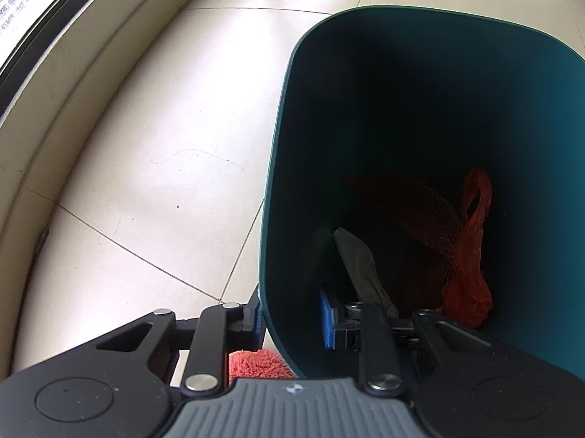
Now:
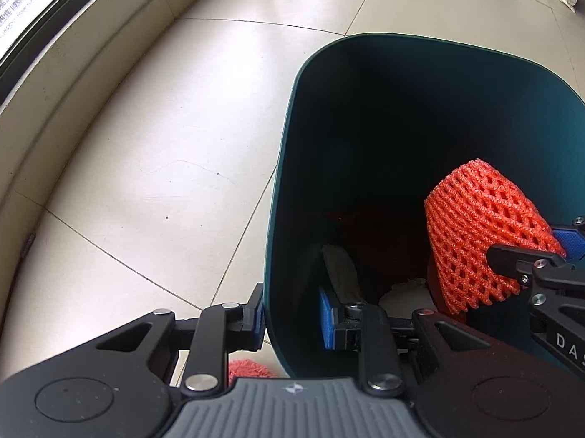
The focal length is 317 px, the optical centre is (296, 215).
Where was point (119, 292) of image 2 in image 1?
[132, 283]
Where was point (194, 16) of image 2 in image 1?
[198, 6]
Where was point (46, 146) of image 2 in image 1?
[55, 142]
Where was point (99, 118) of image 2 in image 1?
[108, 112]
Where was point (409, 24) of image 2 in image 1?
[415, 4]
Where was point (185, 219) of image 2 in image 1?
[195, 207]
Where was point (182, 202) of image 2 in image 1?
[192, 190]
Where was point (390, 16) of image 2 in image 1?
out of view
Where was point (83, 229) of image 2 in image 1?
[95, 222]
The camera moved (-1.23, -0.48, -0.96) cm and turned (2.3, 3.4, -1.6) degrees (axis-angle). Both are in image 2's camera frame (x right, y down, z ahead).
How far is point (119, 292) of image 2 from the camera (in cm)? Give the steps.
Same point in image 1: (132, 283)
Lens distortion: too large to triangulate
Depth by eye ≈ 49.7 cm
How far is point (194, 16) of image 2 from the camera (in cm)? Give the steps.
Same point in image 1: (198, 6)
Lens distortion: too large to triangulate
Depth by eye ≈ 71.7 cm
